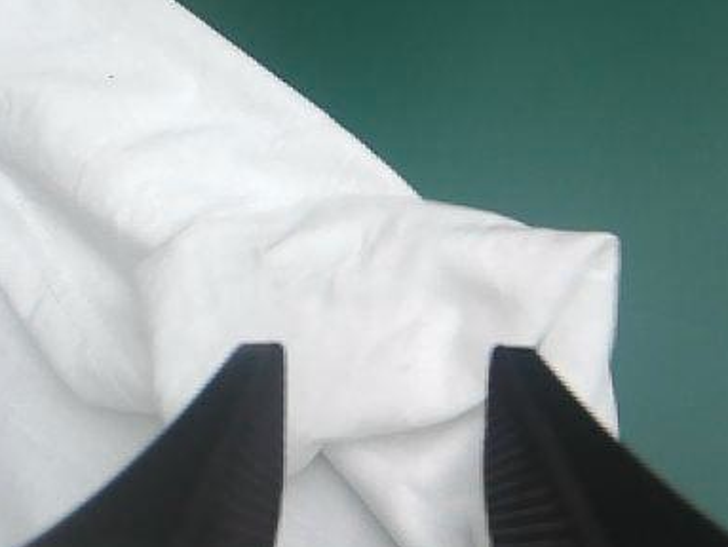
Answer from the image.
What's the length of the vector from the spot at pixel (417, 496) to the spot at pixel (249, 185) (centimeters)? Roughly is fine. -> The distance is about 10cm.
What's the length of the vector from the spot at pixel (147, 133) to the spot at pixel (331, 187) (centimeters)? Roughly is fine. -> The distance is about 6cm.
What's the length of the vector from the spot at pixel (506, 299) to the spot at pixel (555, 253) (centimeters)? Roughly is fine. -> The distance is about 2cm.
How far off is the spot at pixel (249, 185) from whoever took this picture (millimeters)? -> About 283mm from the camera.
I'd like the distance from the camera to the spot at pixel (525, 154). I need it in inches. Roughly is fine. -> Looks like 11in.
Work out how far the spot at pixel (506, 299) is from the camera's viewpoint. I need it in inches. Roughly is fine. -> Somewhere near 10in.
